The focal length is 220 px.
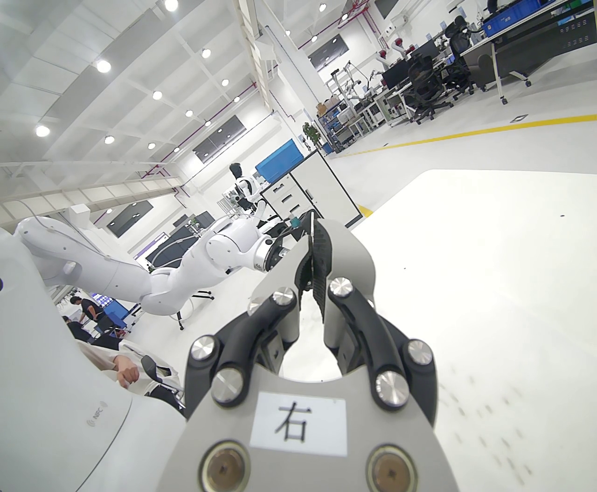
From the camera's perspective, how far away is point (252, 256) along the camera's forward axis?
1.466 ft

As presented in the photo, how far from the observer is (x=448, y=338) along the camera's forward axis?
0.27 m

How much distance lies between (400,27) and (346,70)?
1.55m

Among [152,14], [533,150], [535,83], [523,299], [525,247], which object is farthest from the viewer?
[152,14]

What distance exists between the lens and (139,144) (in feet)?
16.35

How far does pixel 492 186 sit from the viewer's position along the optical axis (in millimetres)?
427

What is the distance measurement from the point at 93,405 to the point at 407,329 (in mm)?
478

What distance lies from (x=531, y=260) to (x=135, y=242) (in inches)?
299.60

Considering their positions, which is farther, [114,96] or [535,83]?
[114,96]

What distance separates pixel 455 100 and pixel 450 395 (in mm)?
5314

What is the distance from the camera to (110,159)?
182.60 inches

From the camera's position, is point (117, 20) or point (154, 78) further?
point (154, 78)

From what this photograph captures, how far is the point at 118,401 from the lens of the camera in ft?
1.06

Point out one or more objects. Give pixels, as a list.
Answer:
- key [309,229]

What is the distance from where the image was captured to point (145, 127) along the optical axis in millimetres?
4652

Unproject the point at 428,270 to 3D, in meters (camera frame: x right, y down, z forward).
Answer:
(0.205, 0.062, 0.375)

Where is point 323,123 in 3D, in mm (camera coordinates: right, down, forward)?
(456, -2934, 5842)

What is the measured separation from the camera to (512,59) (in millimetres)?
2254
